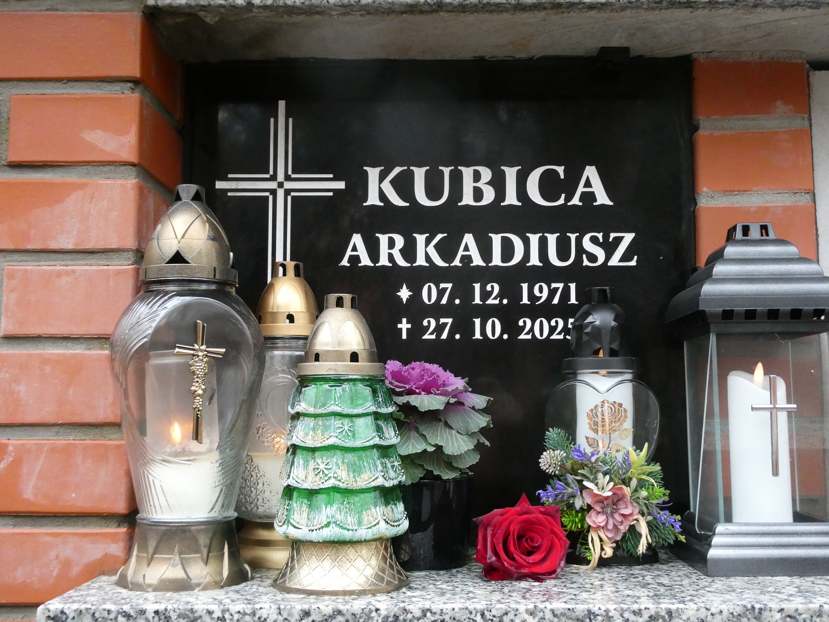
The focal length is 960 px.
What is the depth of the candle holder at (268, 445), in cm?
93.3
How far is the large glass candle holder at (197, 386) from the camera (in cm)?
84.0
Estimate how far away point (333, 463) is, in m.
0.772
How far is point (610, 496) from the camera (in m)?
0.844
